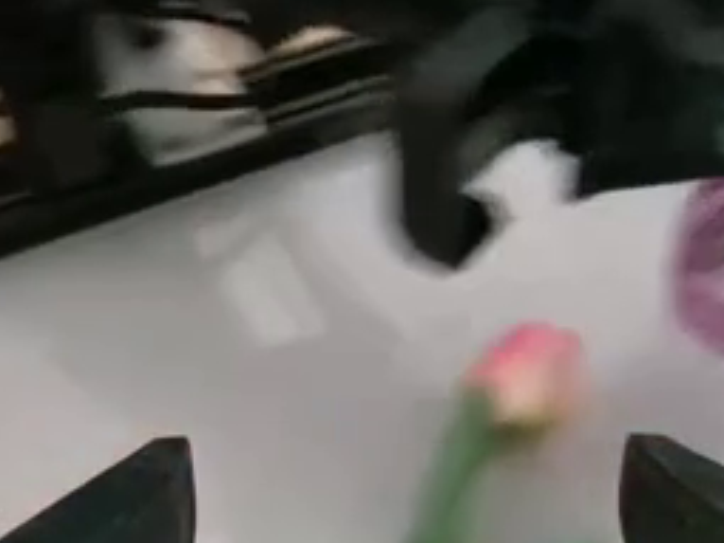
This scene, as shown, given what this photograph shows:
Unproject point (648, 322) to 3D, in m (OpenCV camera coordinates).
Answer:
(0.106, 0.019, 0.345)

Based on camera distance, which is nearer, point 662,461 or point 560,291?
point 662,461

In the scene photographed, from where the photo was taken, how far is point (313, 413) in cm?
32.7

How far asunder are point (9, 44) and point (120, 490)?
1.014 ft

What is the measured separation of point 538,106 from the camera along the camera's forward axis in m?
0.228

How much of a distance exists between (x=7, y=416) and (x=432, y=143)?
21.8 centimetres

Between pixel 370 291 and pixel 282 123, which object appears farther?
pixel 282 123

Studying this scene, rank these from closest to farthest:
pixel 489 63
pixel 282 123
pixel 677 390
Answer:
pixel 489 63
pixel 677 390
pixel 282 123

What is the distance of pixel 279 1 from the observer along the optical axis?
0.299m

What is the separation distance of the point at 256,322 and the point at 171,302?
1.60 inches

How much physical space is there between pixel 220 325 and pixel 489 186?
0.453ft

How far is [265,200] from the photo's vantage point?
426 millimetres

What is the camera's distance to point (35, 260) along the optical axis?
0.411 m

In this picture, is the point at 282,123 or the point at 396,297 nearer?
the point at 396,297

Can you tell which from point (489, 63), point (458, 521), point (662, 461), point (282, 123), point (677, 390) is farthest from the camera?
point (282, 123)

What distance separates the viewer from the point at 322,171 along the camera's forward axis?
1.435 feet

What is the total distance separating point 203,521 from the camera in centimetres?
29.6

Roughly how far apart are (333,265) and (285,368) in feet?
0.194

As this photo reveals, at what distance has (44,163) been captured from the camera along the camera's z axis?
40.3 cm

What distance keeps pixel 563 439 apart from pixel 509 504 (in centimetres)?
3.2

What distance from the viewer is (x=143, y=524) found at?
3.20 inches

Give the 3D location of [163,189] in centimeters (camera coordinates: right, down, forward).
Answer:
(-9.3, -3.8, 42.9)

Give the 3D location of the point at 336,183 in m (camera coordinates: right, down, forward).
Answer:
(-0.012, -0.040, 0.429)
